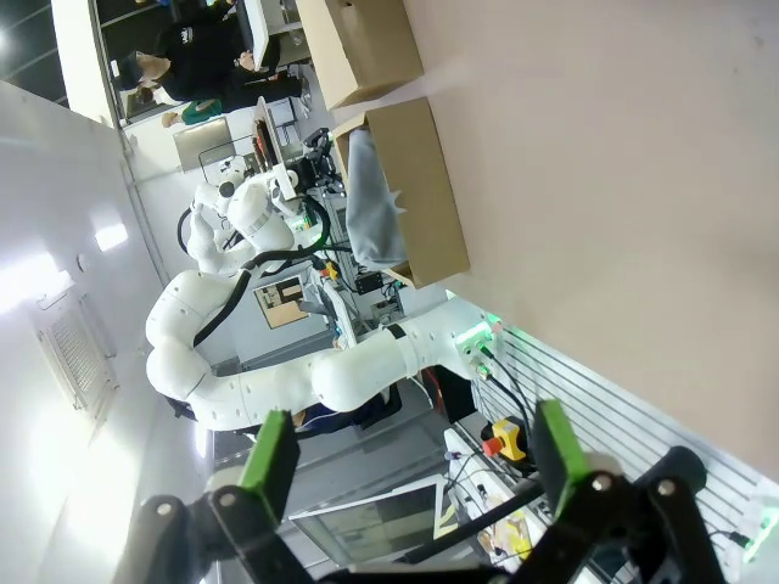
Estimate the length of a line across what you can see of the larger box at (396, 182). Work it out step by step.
True size ≈ 23.4 cm
Endpoints: (377, 110), (423, 285)
Size in the image = √((423 − 377)² + (285 − 110)²) = 181 px
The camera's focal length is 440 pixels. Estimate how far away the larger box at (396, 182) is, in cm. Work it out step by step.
Depth = focal length × true size ÷ size in the image = 440 × 23.4 ÷ 181 = 56.9 cm
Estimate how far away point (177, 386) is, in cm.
76.3
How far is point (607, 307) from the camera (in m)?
0.362
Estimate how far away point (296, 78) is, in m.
4.338
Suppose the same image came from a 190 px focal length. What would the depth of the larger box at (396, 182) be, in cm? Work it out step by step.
Depth = focal length × true size ÷ size in the image = 190 × 23.4 ÷ 181 = 24.6 cm
